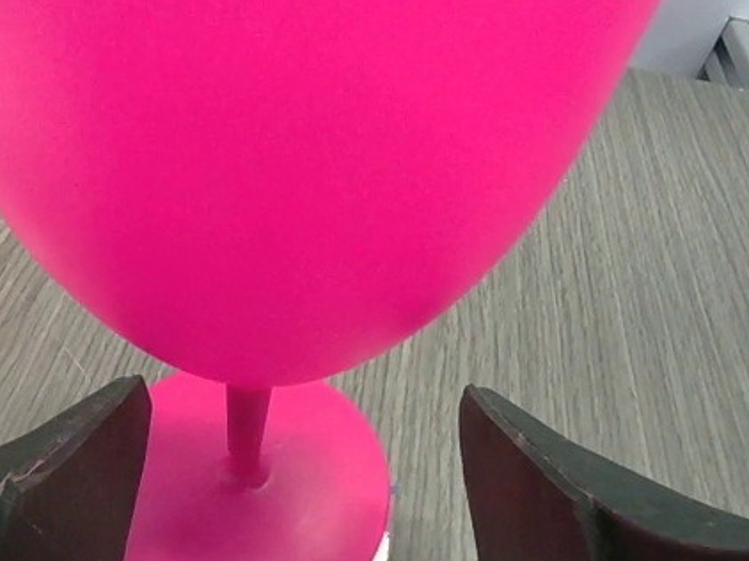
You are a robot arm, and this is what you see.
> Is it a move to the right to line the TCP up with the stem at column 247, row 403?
no
